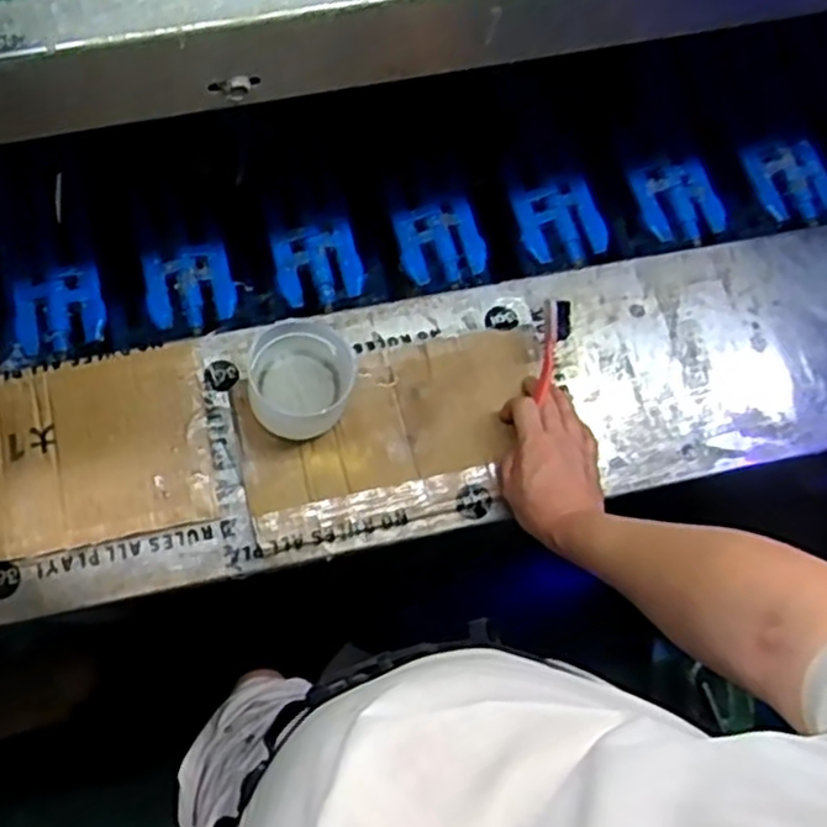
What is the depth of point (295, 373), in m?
0.69
